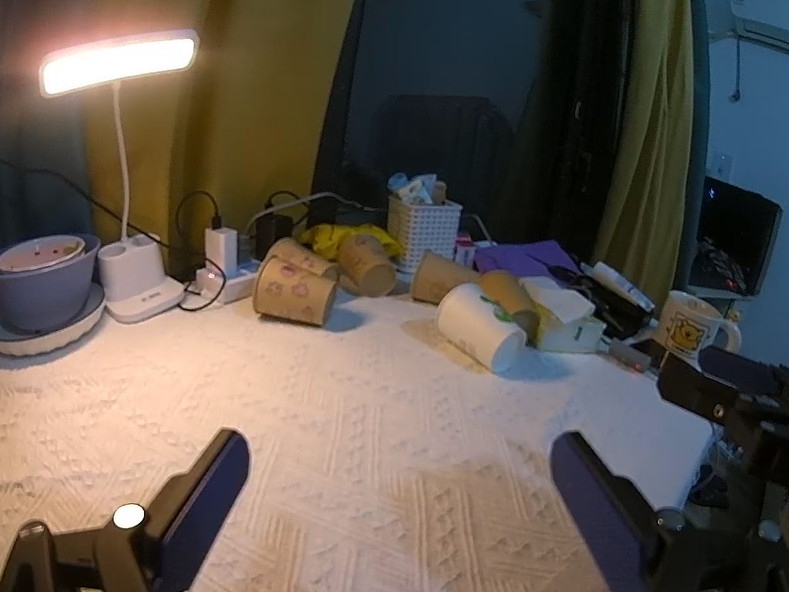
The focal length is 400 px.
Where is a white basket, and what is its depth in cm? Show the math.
Location: (423, 229)
Endpoints: (389, 233), (455, 240)
Span in the image = sqrt((455 - 389)^2 + (240 - 233)^2) = 66 px
Real span ≈ 11.3 cm
Distance = focal length * real span / span in the image = 400 * 11.3 / 66 = 68.5 cm
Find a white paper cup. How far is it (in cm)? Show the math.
Location: (469, 320)
Endpoints: (445, 295), (514, 363)
Span in the image = sqrt((514 - 445)^2 + (363 - 295)^2) = 97 px
Real span ≈ 10.3 cm
Distance = focal length * real span / span in the image = 400 * 10.3 / 97 = 42.5 cm
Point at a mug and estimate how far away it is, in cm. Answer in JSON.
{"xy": [691, 322], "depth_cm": 44.6}
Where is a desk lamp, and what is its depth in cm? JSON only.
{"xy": [139, 291], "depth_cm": 42.5}
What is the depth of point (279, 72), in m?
0.440
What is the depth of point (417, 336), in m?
0.463
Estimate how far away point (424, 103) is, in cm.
72.7
